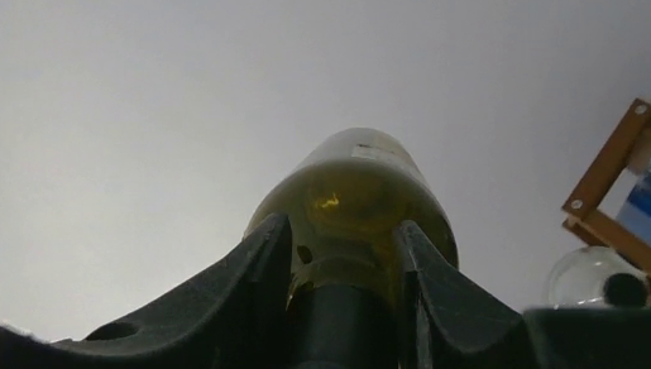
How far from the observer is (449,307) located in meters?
0.082

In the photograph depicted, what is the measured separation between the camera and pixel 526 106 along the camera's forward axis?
57.1 cm

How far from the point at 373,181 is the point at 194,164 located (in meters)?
0.607

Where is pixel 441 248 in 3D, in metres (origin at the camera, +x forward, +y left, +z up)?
(0.159, -0.034, -0.018)

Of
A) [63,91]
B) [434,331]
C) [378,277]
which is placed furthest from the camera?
[63,91]

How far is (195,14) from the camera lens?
56.1 centimetres

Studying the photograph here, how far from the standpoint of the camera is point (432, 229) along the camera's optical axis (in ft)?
0.528

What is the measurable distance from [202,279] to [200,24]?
1.689 ft

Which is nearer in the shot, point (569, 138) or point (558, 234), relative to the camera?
point (569, 138)

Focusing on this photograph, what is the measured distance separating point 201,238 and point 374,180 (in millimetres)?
740

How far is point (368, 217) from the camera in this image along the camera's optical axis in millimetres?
160

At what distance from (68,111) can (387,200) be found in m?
0.644

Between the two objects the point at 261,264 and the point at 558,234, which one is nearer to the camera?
the point at 261,264

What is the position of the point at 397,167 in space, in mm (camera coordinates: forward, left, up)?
(173, -23, 5)

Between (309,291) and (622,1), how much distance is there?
47.2 cm

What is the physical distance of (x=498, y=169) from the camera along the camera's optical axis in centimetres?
64.9

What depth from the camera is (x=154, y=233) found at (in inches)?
34.60

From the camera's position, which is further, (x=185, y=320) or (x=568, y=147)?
(x=568, y=147)

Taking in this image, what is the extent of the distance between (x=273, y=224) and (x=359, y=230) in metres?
0.033

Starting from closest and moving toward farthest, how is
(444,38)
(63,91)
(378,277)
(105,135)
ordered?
(378,277) → (444,38) → (63,91) → (105,135)

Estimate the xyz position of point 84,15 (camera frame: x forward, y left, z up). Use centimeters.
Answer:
(58.8, 25.4, 17.8)

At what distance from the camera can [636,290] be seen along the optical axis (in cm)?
38.4

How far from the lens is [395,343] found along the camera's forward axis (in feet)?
0.353
